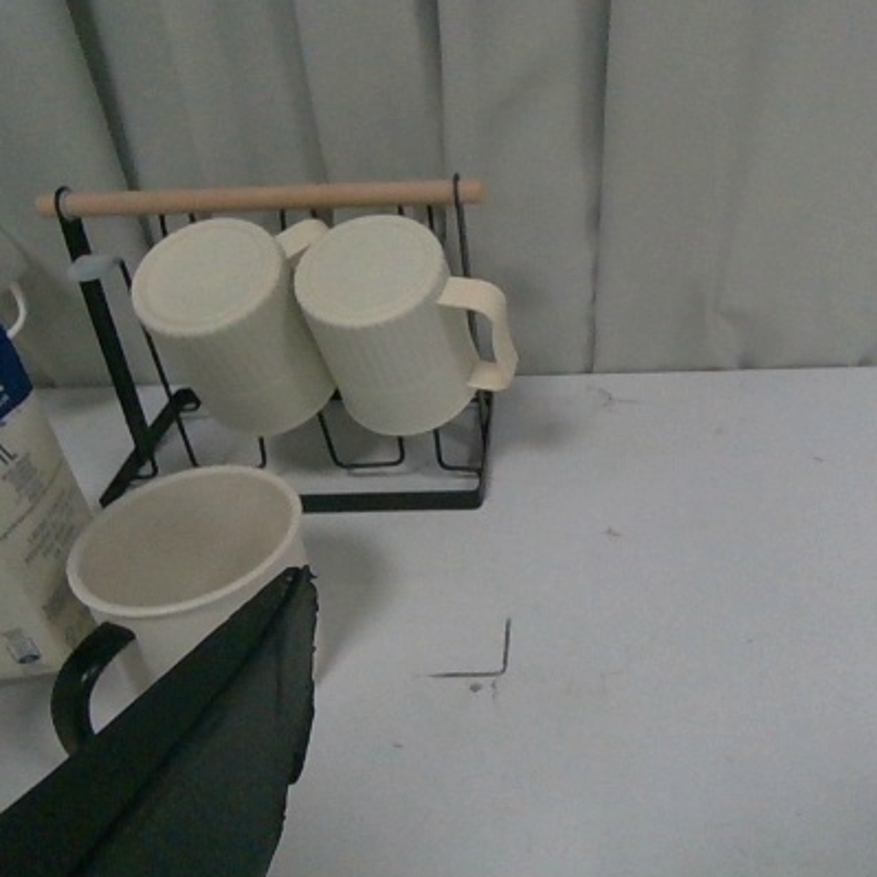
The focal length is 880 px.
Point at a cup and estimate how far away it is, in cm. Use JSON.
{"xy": [381, 300], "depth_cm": 42.0}
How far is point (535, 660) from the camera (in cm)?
41.8
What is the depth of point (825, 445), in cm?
56.3
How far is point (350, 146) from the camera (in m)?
0.522
